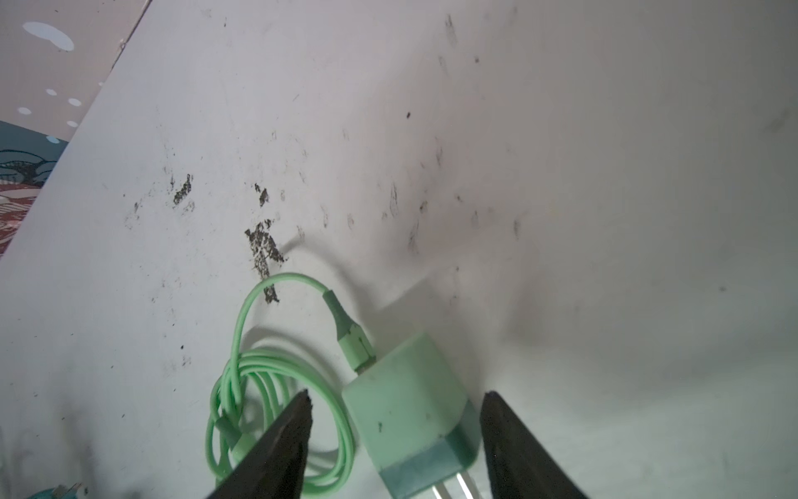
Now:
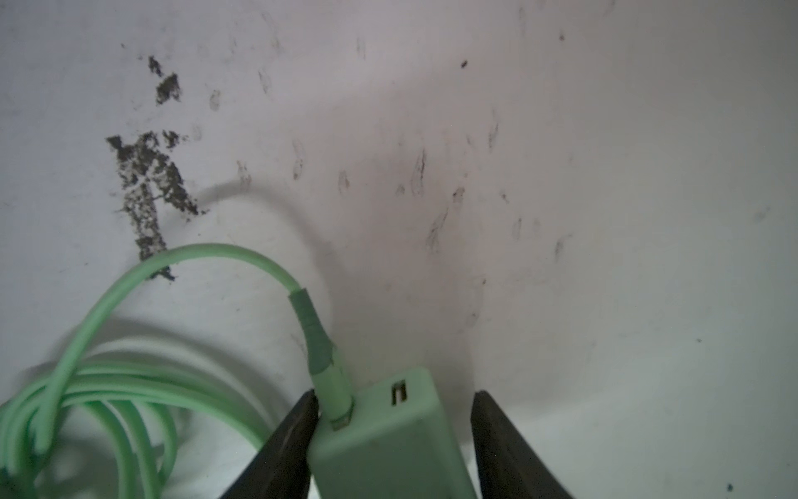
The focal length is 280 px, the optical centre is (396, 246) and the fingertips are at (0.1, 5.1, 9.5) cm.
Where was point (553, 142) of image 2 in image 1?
[489, 142]
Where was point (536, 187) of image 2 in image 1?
[483, 182]
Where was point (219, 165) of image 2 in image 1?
[288, 231]
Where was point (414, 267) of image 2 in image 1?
[403, 267]
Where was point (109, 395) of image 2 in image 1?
[257, 368]
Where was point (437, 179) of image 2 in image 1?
[407, 201]
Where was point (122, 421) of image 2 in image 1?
[266, 386]
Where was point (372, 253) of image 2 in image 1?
[374, 264]
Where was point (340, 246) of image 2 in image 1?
[355, 263]
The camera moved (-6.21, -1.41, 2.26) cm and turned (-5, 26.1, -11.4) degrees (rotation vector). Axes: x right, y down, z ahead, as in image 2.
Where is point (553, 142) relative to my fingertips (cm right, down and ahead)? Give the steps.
In image 1: (489, 142)
Lens distortion: small
With the camera's turn undone = (489, 142) rotated by (5, -26.1, 11.4) degrees = (380, 128)
Disparity in x = 380 - 553 = -173 px
Pixels from centre = 380 - 396 = -16 px
Depth = (focal length × move right - pixels from centre × move ahead) / disparity = (280 × (-6.21) - (-16) × 2.26) / (-173) = (-1738.8 - (-36.16)) / (-173) = -1702.64 / (-173) = 9.8 cm
Right of the camera ≈ 5.5 cm
Down from the camera ≈ -3.4 cm
From the fingertips = (right, down, depth) - fingertips = (5.5, -3.4, 9.8) - (0.1, 5.1, 9.5) = (5.4, -8.5, 0.3) cm
Between the fingers? no
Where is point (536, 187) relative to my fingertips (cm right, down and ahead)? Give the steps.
In image 1: (483, 182)
Lens distortion: small
With the camera's turn undone = (483, 182) rotated by (5, -26.1, 11.4) degrees = (367, 164)
Disparity in x = 367 - 536 = -169 px
Pixels from centre = 367 - 396 = -29 px
Depth = (focal length × move right - pixels from centre × move ahead) / disparity = (280 × (-6.21) - (-29) × 2.26) / (-169) = (-1738.8 - (-65.54)) / (-169) = -1673.26 / (-169) = 9.9 cm
Right of the camera ≈ 4.9 cm
Down from the camera ≈ -1.9 cm
From the fingertips = (right, down, depth) - fingertips = (4.9, -1.9, 9.9) - (0.1, 5.1, 9.5) = (4.8, -7.0, 0.4) cm
Between the fingers? no
